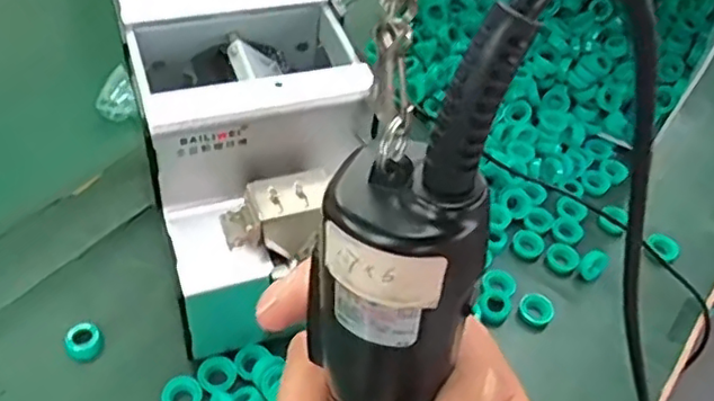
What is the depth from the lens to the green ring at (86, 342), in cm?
40.7
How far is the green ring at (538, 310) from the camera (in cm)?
45.3
